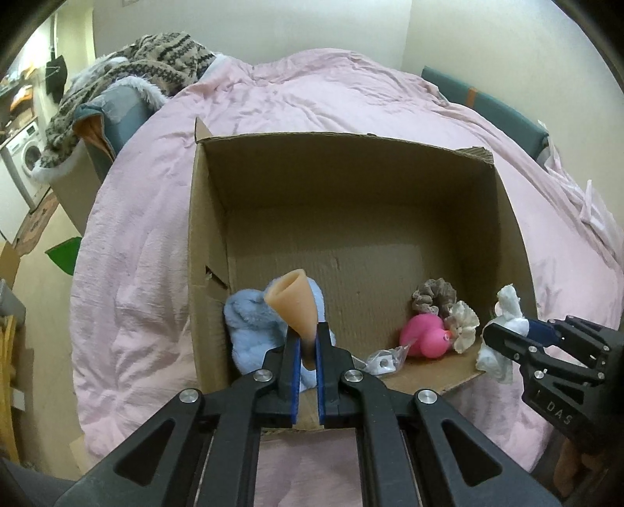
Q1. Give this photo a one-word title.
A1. Tidying

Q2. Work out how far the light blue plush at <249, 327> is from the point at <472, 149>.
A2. around 0.309 metres

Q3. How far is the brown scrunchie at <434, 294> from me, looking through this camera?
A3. around 0.226 metres

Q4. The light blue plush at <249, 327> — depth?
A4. around 0.160 metres

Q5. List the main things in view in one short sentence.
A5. There is a cardboard box, a soft light blue item, a tan cone-shaped object, a bright pink toy, some scrunchies, crumpled white material, black grippers and pink bedding.

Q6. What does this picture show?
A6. Black grippers are working over an open cardboard box of small items that sits on a bed with pink covers.

